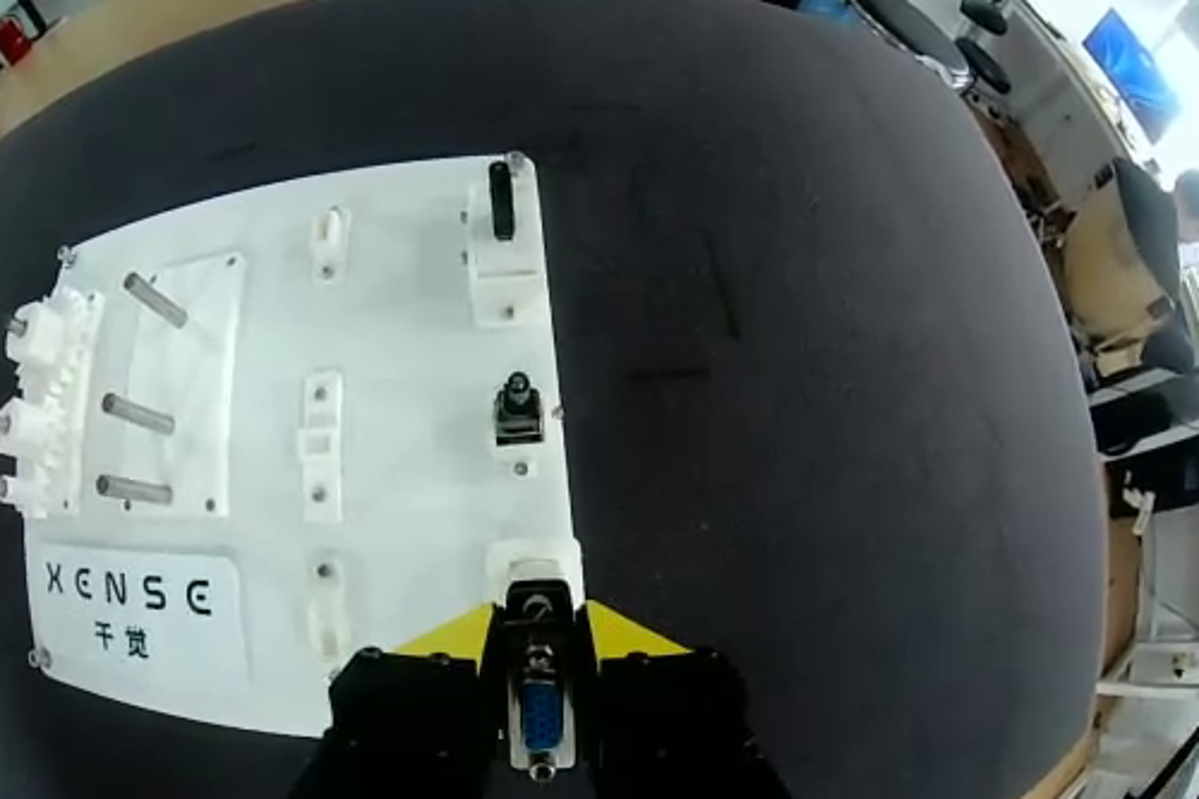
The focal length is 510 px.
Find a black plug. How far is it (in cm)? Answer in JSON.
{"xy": [521, 406], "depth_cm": 17.1}
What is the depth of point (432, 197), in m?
0.211
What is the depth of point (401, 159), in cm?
22.3
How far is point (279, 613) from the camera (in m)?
0.168
